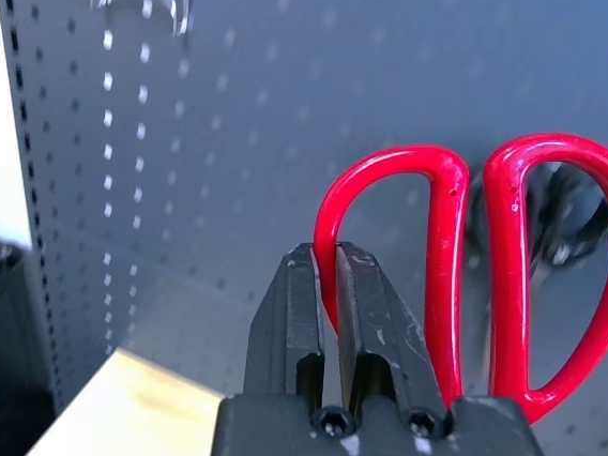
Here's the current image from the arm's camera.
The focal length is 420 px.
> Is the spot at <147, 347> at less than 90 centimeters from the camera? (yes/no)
Yes
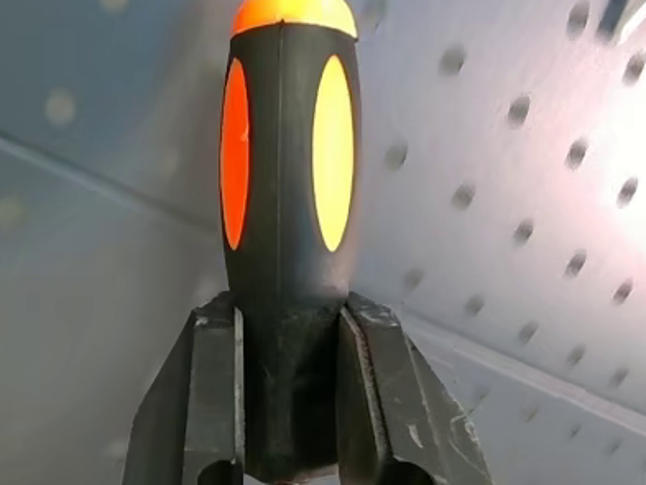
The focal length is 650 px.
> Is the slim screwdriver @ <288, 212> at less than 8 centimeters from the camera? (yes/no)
No
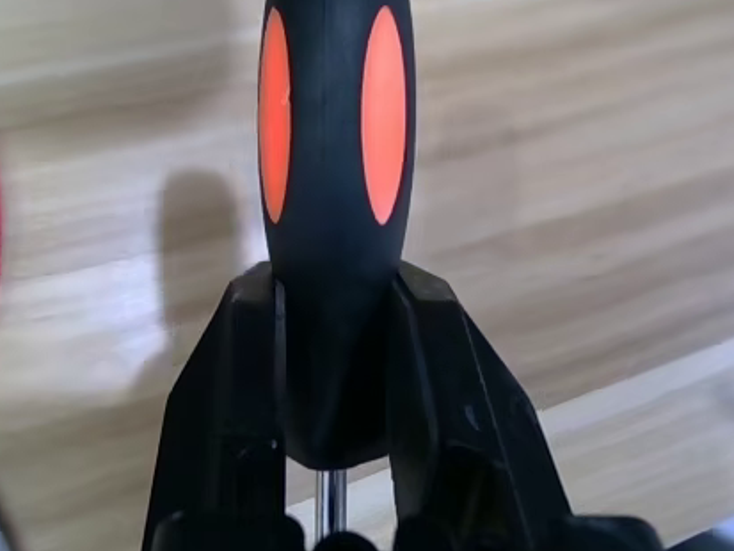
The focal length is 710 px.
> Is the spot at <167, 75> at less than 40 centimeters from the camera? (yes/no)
Yes
